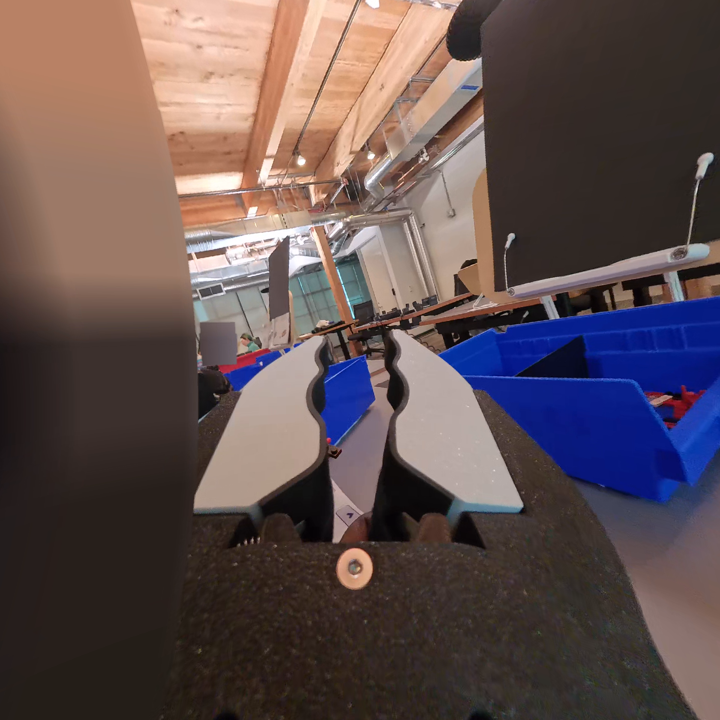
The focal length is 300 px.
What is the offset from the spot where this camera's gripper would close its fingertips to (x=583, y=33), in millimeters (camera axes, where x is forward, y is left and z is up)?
(231, -278, 396)

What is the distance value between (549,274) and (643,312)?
0.123m

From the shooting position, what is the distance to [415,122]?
3.442 metres

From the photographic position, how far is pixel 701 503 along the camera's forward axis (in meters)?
0.217

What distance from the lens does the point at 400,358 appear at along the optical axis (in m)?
0.108

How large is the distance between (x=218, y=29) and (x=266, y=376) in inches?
148.55

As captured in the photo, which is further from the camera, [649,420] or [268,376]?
[649,420]

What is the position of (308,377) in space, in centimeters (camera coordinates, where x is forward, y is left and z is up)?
(9.9, 1.7, -0.6)

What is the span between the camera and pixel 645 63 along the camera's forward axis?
32.6cm

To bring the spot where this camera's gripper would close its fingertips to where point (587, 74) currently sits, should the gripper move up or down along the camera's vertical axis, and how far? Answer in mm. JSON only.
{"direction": "up", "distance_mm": 344}

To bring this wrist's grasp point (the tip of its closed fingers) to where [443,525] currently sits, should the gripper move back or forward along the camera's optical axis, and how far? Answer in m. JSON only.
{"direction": "back", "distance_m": 0.085}

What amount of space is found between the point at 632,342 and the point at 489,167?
34.9 centimetres

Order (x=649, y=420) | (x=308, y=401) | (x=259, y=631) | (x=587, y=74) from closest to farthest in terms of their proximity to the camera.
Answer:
(x=259, y=631), (x=308, y=401), (x=649, y=420), (x=587, y=74)

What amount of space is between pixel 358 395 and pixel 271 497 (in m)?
0.536

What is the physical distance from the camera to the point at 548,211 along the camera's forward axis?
0.427 m

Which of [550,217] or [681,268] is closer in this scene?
[681,268]

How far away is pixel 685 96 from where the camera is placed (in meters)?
0.303

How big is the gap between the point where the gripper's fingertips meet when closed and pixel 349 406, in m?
0.429

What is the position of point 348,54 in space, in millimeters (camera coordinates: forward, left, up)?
(3117, 122, 3148)

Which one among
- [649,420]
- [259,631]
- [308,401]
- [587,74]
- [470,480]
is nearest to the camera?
[259,631]

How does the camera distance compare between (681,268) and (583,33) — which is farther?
(583,33)

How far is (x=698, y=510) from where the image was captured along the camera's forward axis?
212mm

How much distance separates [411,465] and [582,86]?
0.549m

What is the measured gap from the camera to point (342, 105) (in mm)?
3828

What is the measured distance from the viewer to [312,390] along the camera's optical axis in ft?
0.310

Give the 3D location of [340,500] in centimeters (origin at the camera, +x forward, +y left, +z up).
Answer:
(35.9, 2.3, -16.7)

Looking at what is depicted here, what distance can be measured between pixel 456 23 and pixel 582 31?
4.369 ft
